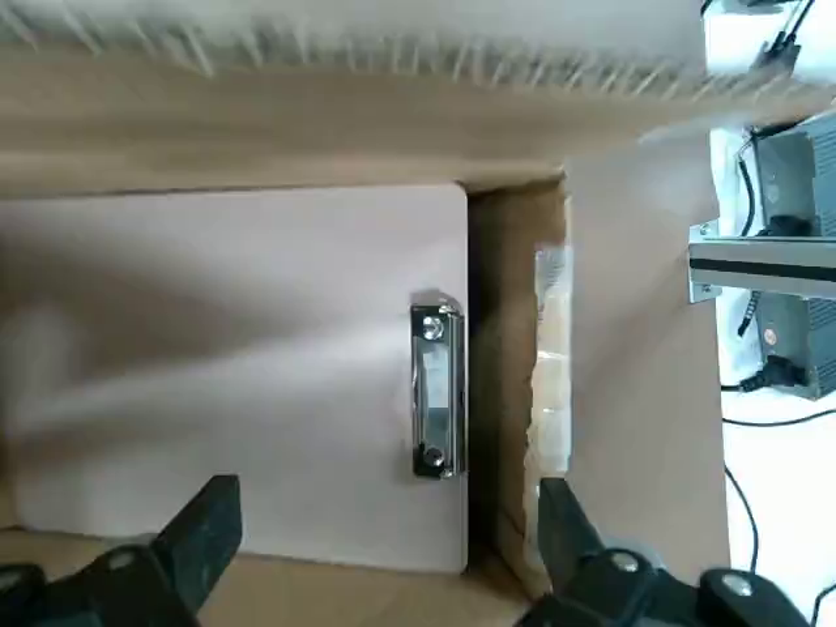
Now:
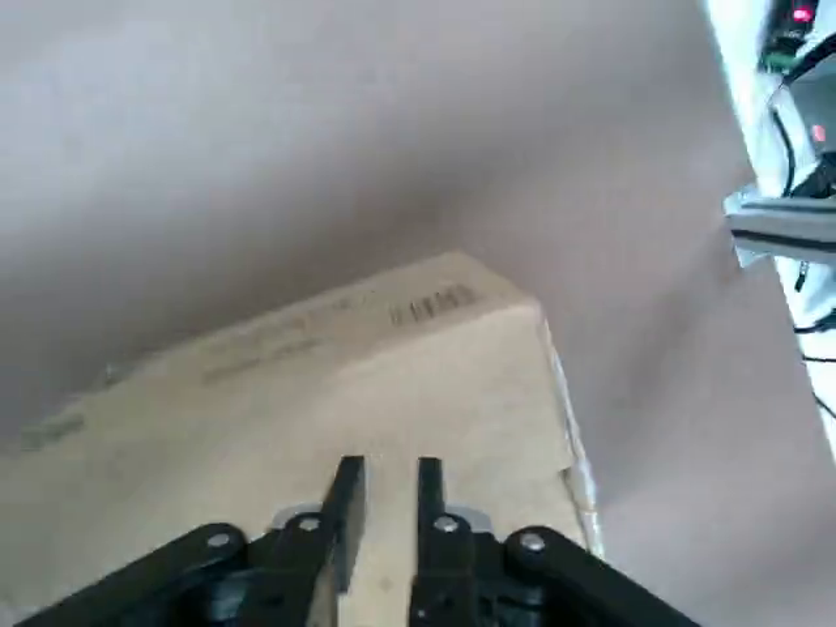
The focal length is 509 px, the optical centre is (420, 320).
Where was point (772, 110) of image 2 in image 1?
[739, 159]
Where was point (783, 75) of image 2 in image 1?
[752, 133]
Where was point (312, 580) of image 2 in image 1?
on the gripper
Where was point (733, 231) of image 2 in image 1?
[692, 261]
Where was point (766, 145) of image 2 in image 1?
[730, 191]
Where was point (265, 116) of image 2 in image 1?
out of view
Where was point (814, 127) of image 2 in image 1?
[769, 190]
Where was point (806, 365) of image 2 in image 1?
[725, 424]
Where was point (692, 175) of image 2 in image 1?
[667, 194]
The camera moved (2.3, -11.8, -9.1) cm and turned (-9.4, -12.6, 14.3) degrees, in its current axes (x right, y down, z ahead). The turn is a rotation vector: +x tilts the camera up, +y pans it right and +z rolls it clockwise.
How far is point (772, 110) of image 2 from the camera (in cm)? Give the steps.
Match in image 1: (739, 159)
Lens distortion: small
Without the rotation = (739, 159) rotated by (9.4, 12.6, -14.3) degrees = (884, -96)
Parallax in y = -96 − 110 = -206 px
Pixels from centre = -96 − 320 = -416 px
Depth = (focal length × move down − pixels from centre × move ahead) / parallax = (509 × (-11.8) − (-416) × (-9.1)) / (-206) = (-6006.2 − 3785.6) / (-206) = -9791.8 / (-206) = 47.5 cm
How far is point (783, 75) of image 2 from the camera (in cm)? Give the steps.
Match in image 1: (752, 133)
Lens distortion: small
Without the rotation = (752, 133) rotated by (9.4, 12.6, -14.3) degrees = (899, -139)
Parallax in y = -139 − 75 = -214 px
Pixels from centre = -139 − 320 = -459 px
Depth = (focal length × move down − pixels from centre × move ahead) / parallax = (509 × (-11.8) − (-459) × (-9.1)) / (-214) = (-6006.2 − 4176.9) / (-214) = -10183.1 / (-214) = 47.6 cm
